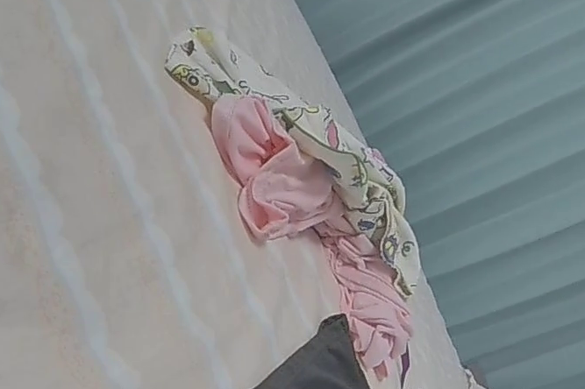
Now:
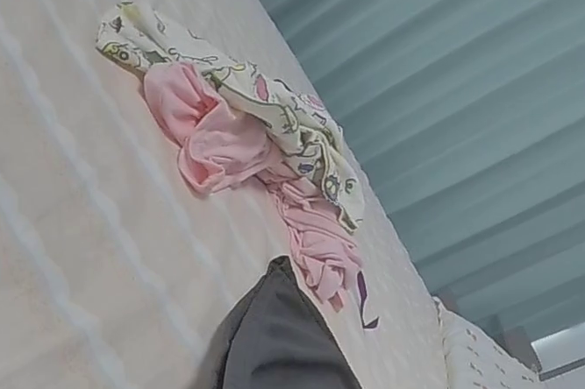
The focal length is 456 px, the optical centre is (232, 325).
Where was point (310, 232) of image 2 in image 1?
[363, 294]
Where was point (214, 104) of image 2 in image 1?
[283, 145]
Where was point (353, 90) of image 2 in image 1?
[401, 152]
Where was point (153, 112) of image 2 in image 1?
[218, 145]
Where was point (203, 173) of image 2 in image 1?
[264, 217]
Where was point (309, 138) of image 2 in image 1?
[374, 194]
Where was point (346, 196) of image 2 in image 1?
[402, 259]
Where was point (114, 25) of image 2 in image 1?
[186, 48]
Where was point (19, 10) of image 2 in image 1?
[90, 14]
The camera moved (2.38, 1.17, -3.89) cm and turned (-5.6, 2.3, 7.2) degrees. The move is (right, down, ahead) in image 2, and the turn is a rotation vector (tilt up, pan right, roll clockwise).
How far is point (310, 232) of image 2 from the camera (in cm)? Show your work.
In image 1: (363, 294)
Lens distortion: small
Corrected for the turn = (363, 294) rotated by (5.6, -2.3, -7.2) degrees = (337, 234)
Disparity in x = 337 - 310 = 27 px
Pixels from centre = 337 - 232 = 105 px
Depth = (focal length * move right - pixels from centre * move ahead) / disparity = (456 * 2.38 - 105 * (-3.89)) / 27 = (1085.28 - (-408.45)) / 27 = 1493.73 / 27 = 55.3 cm
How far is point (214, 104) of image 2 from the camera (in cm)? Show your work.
In image 1: (283, 145)
Lens distortion: too large to triangulate
Depth ≈ 40.7 cm
